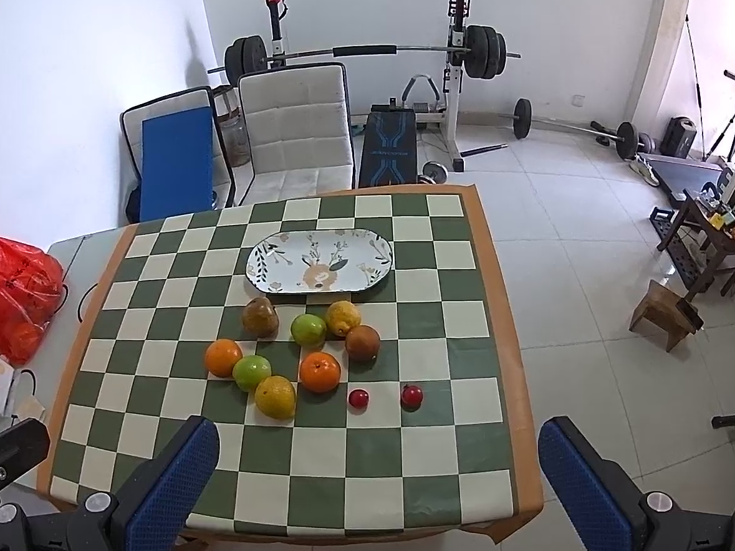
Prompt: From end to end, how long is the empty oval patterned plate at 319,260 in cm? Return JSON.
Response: {"answer_cm": 28.4}

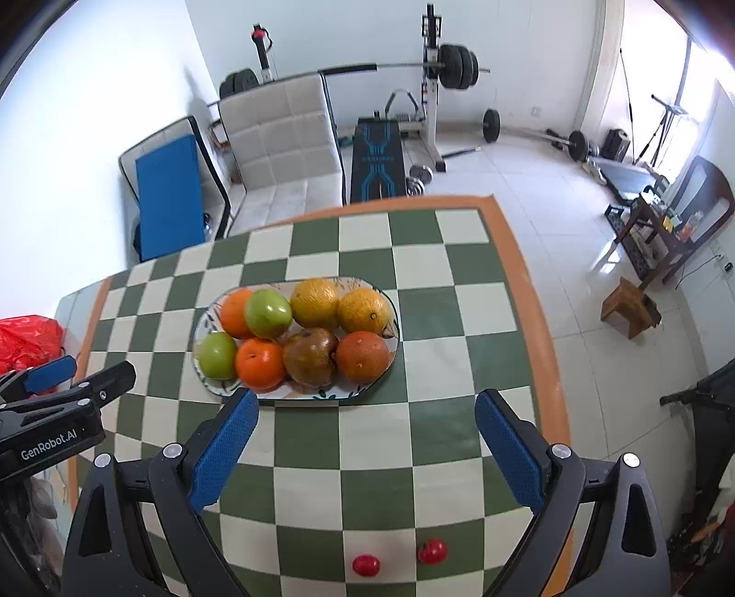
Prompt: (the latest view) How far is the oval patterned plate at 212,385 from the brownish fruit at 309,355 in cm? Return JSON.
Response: {"answer_cm": 15.2}

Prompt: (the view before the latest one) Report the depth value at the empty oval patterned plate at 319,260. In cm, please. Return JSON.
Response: {"answer_cm": 72.8}

